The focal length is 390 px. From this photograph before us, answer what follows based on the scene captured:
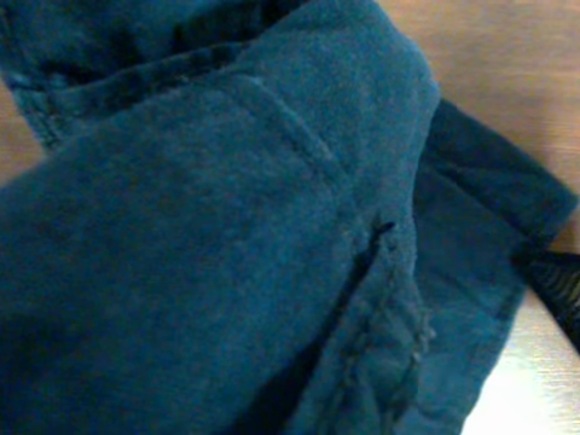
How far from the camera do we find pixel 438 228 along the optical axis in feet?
0.913

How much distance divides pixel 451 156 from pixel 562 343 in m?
0.166

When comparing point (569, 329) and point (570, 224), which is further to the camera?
point (570, 224)

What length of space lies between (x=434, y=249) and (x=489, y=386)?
109 millimetres

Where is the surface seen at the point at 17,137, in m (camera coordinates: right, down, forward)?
(-0.169, -0.050, 0.248)

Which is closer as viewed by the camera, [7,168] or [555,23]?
[7,168]

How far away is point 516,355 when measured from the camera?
0.925ft

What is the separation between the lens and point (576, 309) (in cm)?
22.9

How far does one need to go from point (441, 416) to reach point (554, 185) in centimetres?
18.6

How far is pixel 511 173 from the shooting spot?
0.919 ft

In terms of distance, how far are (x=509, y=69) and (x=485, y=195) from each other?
100 millimetres

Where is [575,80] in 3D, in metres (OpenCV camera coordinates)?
(0.224, -0.107, 0.297)

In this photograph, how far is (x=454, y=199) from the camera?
0.279 meters

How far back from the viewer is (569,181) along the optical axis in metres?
0.293

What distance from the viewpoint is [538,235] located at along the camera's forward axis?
0.914 feet

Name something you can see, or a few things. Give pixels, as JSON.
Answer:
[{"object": "fabric", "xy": [218, 242]}]

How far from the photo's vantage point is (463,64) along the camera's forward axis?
11.25 inches
